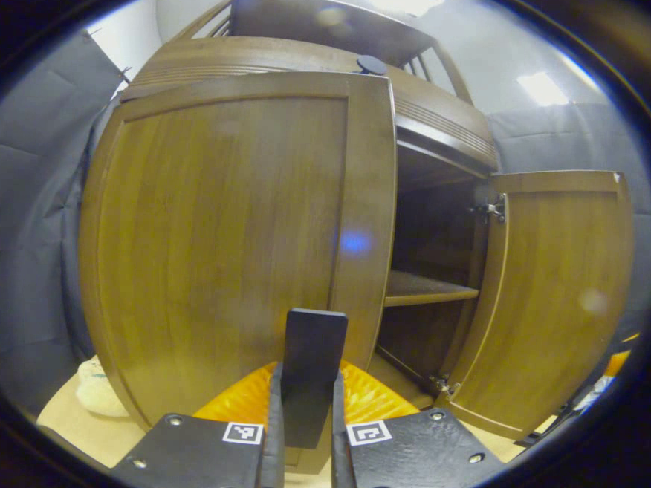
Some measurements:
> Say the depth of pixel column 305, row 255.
0.133 m
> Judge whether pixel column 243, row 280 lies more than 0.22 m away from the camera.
no
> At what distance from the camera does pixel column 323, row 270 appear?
0.133 m
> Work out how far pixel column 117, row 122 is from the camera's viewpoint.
0.119 m
